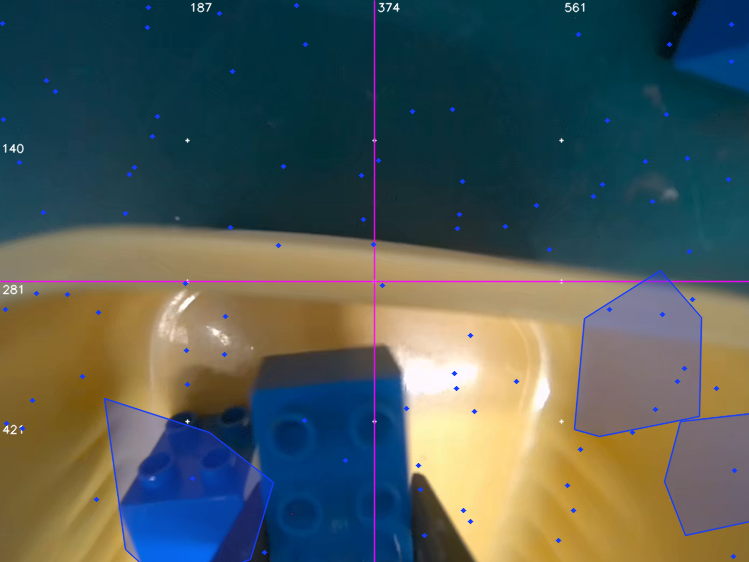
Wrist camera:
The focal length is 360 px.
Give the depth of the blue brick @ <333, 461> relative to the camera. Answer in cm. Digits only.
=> 7.3
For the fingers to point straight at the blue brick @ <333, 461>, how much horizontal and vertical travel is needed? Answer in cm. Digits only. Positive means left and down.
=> [0.0, -2.4]
